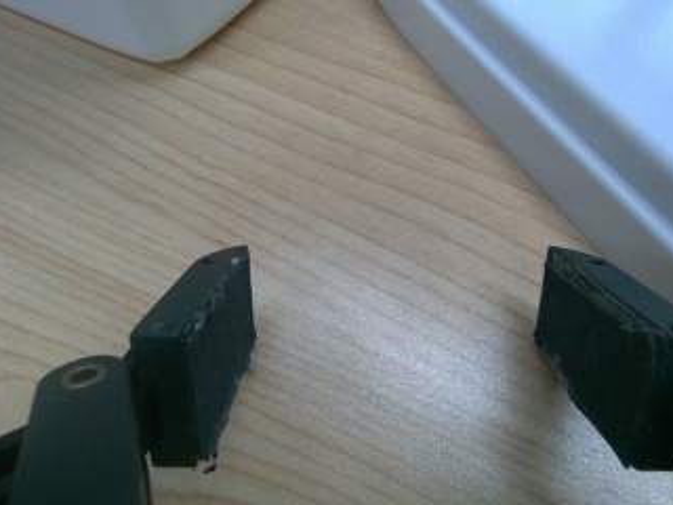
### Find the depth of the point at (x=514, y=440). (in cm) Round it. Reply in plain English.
I'd estimate 9 cm.

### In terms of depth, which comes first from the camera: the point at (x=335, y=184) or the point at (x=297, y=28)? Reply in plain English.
The point at (x=335, y=184), it seems.

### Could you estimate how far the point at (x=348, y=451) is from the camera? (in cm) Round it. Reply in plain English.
10 cm from the camera.

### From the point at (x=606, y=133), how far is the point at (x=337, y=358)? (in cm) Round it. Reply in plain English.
Straight line: 8 cm.

